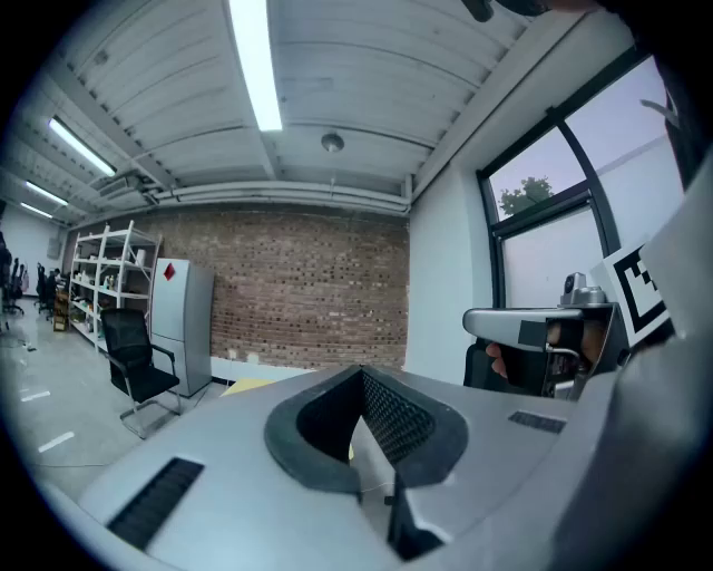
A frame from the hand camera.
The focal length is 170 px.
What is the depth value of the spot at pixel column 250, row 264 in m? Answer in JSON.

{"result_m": 1.91}

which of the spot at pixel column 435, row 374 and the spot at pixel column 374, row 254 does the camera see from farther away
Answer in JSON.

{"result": "spot at pixel column 374, row 254"}

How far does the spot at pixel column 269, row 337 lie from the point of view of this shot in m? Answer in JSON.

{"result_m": 1.87}

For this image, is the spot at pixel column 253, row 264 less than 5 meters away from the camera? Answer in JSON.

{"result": true}

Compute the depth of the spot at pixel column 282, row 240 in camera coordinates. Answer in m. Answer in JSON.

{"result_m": 2.02}

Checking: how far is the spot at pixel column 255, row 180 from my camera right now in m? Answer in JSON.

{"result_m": 1.89}

